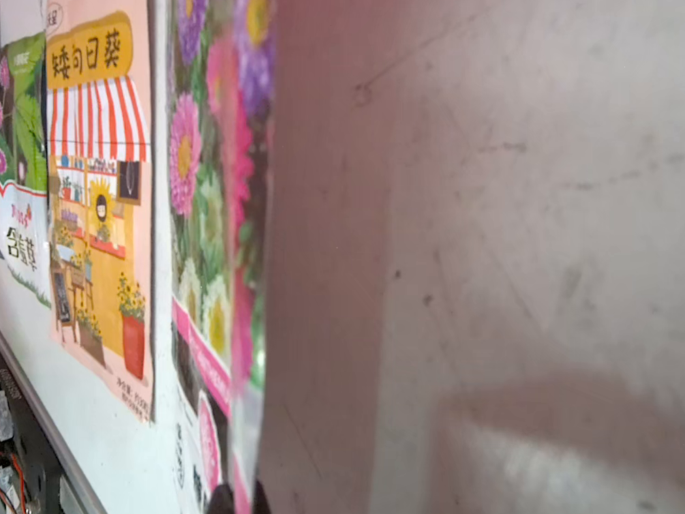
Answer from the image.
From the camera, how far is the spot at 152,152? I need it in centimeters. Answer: 15.8 centimeters.
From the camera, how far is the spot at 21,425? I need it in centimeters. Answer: 28.1 centimeters.
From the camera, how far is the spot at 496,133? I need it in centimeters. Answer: 8.5 centimeters.
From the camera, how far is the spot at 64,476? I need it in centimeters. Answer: 25.8 centimeters.
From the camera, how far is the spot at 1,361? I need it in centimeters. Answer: 32.8 centimeters.
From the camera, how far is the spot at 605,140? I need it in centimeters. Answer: 7.7 centimeters.
